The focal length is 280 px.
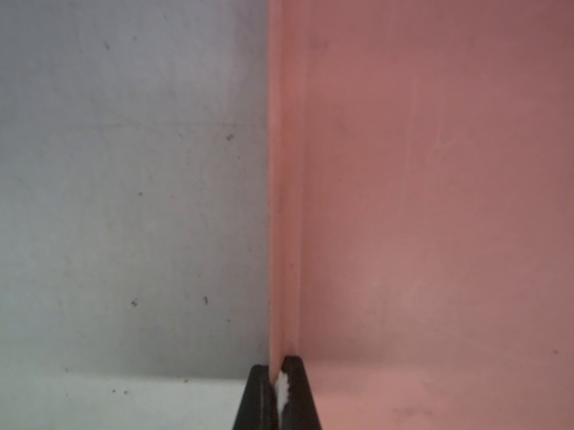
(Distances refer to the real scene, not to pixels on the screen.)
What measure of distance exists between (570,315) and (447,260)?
45 mm

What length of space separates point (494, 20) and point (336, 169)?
0.048m

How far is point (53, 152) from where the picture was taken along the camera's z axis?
71 mm

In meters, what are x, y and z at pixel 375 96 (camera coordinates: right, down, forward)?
(0.022, -0.028, 0.075)

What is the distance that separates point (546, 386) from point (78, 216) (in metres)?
0.164

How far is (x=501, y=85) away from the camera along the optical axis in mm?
77

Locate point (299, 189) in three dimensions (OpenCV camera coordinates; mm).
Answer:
(3, -7, 81)

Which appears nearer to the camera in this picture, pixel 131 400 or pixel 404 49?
pixel 404 49

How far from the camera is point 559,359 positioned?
0.104m

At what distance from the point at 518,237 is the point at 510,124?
0.104 ft

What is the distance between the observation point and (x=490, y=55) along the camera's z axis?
75mm

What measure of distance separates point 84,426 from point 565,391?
17.5cm

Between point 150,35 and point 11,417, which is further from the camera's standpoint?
point 11,417

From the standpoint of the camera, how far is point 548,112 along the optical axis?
8.0 centimetres

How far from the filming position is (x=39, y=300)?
8.2 cm

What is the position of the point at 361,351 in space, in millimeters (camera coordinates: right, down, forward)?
(25, 44, 100)

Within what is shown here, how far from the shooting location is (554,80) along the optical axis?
0.078 m

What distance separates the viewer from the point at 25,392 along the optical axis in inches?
3.59

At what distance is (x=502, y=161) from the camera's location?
3.26 inches

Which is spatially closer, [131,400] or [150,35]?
[150,35]

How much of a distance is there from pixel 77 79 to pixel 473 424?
168mm
